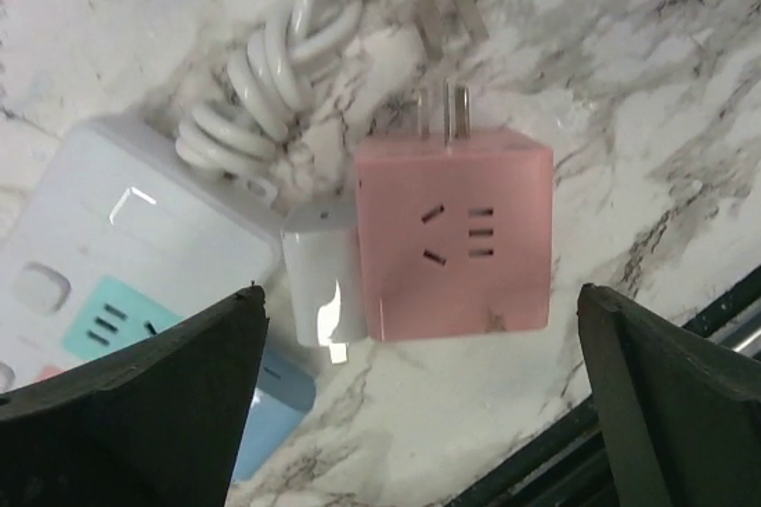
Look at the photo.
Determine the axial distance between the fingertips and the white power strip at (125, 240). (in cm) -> The white power strip at (125, 240): 3.5 centimetres.
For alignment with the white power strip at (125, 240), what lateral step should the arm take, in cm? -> Close to 10.3 centimetres to the left.
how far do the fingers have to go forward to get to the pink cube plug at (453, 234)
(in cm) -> Around 2.4 centimetres forward.
